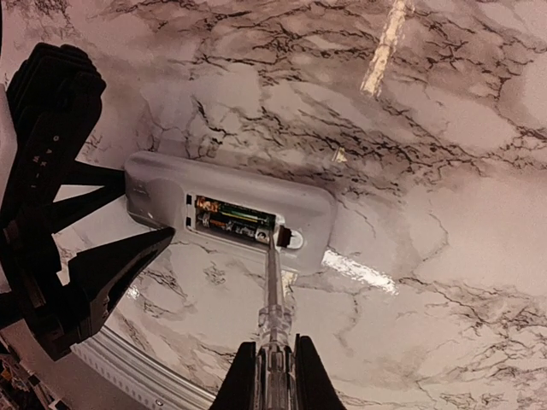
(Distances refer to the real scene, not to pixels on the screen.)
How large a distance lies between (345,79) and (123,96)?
0.144 m

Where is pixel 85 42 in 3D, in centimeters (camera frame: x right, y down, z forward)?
(-13.9, -12.3, 17.4)

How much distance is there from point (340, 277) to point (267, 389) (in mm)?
105

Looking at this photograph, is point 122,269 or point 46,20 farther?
point 46,20

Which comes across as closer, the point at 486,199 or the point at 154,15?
the point at 486,199

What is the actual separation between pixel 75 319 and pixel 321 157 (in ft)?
0.474

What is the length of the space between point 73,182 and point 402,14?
7.76 inches

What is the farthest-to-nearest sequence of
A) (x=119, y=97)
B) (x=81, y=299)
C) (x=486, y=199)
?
(x=119, y=97), (x=486, y=199), (x=81, y=299)

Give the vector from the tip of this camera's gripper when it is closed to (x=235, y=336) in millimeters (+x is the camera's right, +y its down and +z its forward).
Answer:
(-26, 52, 115)

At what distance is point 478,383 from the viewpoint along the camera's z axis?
16.0cm

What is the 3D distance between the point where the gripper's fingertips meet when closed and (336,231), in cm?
8.4

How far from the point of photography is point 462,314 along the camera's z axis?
0.493ft

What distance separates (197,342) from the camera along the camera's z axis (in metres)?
0.226

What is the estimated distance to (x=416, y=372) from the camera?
173 mm

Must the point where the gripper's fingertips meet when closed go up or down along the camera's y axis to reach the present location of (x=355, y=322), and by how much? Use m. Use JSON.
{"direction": "down", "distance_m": 0.026}

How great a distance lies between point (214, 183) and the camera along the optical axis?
15.4 centimetres

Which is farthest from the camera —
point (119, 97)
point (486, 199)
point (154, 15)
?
point (119, 97)

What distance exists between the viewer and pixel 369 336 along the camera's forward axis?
174mm

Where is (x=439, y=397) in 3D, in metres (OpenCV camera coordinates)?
(0.140, 0.158, 0.174)

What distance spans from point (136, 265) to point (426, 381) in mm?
222

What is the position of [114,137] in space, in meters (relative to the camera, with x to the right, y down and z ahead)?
(-0.109, -0.046, 0.189)

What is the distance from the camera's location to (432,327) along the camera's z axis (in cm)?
15.9

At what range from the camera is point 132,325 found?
0.816 feet

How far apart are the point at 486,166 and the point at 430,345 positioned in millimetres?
123

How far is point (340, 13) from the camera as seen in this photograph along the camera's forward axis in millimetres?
125

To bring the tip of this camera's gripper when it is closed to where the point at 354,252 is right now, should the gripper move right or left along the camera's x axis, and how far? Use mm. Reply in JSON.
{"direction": "right", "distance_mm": 47}

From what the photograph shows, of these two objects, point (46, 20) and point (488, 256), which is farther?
point (46, 20)
